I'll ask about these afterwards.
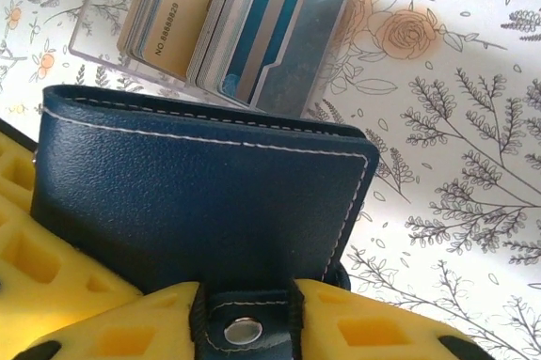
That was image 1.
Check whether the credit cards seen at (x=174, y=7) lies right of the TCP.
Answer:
Nope.
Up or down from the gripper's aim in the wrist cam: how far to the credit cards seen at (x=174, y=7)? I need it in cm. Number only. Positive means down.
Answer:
-6.3
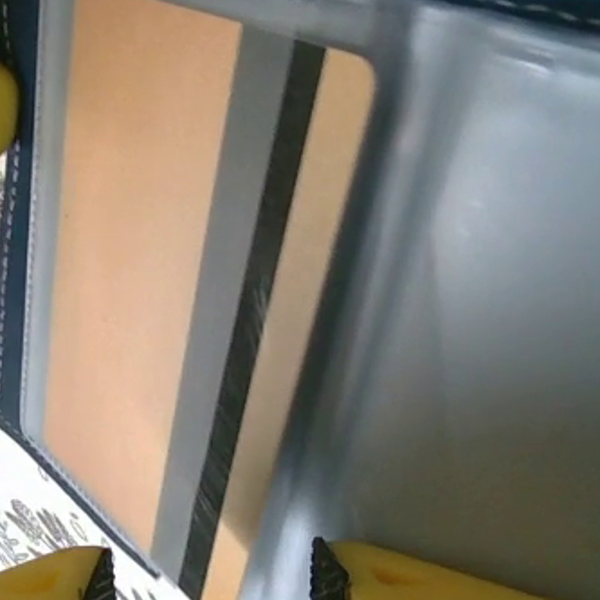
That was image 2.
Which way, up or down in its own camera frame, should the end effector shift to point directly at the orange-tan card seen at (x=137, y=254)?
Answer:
up
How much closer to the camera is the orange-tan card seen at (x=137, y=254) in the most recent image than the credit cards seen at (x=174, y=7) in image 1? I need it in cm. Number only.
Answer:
6.0
